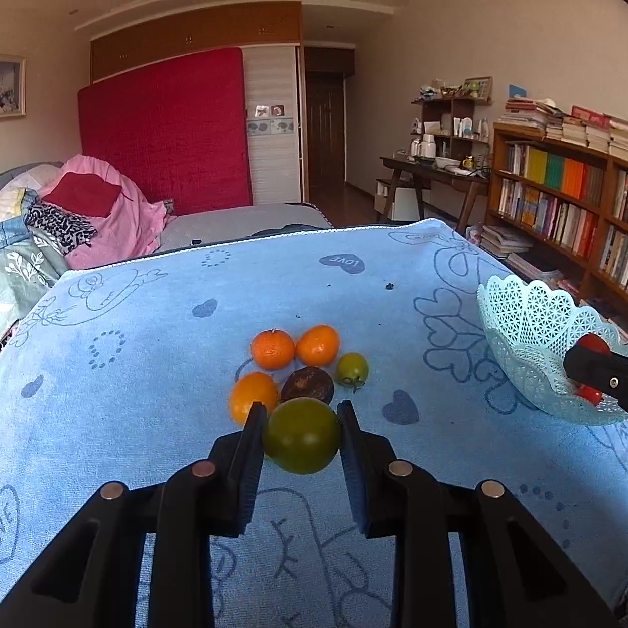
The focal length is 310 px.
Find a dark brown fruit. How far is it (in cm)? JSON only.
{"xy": [311, 381], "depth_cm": 23.1}
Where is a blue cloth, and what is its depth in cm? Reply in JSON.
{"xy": [113, 381], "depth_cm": 25.8}
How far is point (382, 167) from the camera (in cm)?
346.9
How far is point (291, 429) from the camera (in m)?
0.10
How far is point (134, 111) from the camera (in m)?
2.14
